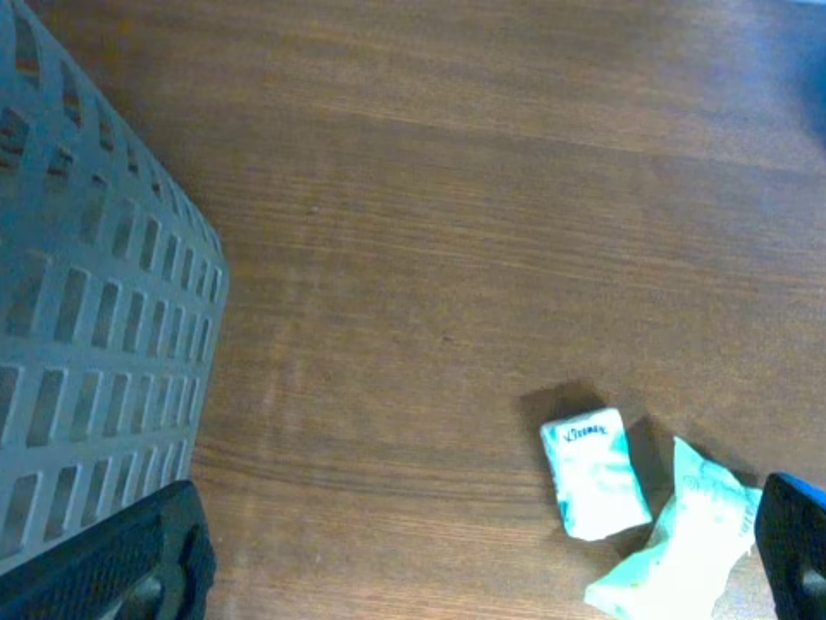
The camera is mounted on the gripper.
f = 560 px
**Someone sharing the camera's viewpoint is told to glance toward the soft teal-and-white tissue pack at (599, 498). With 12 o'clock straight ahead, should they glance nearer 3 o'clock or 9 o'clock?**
3 o'clock

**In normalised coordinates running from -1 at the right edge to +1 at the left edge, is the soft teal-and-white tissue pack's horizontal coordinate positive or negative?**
negative

